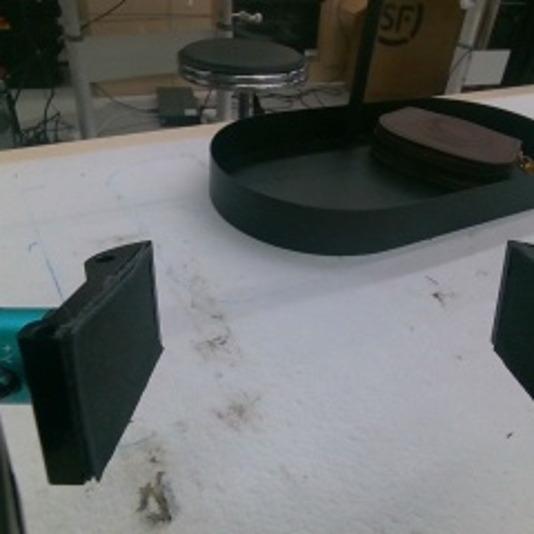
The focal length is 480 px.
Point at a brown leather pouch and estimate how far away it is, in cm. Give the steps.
Position in the image: (437, 147)
Edges: (378, 127), (511, 172)
Size in the image = √((511 - 378)² + (172 - 127)²) = 140 px
Actual size ≈ 10.2 cm
Distance = focal length · actual size / size in the image = 480 · 10.2 / 140 = 35.0 cm
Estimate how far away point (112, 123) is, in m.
2.123
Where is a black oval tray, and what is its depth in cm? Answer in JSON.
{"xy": [303, 190], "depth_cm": 33.8}
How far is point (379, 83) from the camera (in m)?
2.603
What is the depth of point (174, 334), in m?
0.217
